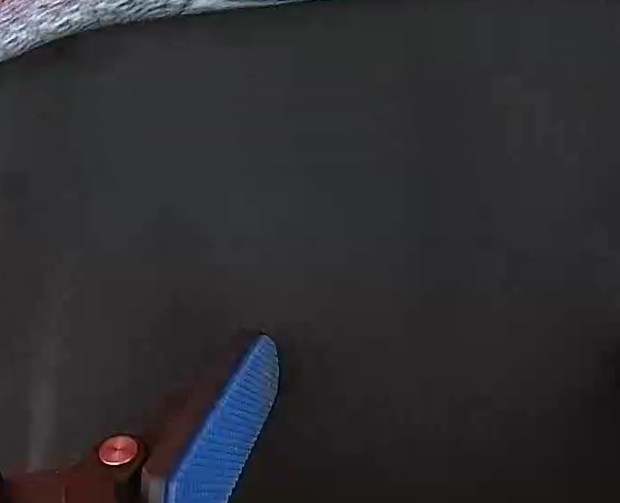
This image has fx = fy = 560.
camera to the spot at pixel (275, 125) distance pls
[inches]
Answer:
5.8 inches
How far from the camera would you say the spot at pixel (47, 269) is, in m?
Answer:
0.162 meters
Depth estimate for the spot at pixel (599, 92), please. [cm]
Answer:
12.4 centimeters
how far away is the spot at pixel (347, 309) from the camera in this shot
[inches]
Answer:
5.1 inches
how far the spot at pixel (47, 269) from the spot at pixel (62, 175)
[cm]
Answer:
2.9 centimeters
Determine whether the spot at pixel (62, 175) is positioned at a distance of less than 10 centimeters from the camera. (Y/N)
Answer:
N
